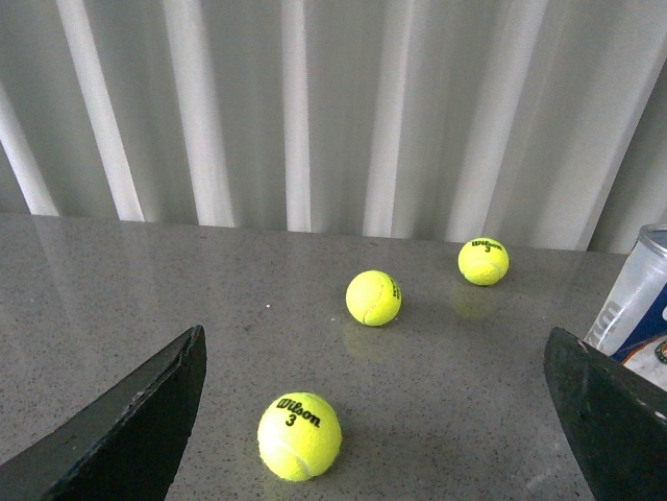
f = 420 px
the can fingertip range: 0.32 m
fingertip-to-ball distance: 0.24 m
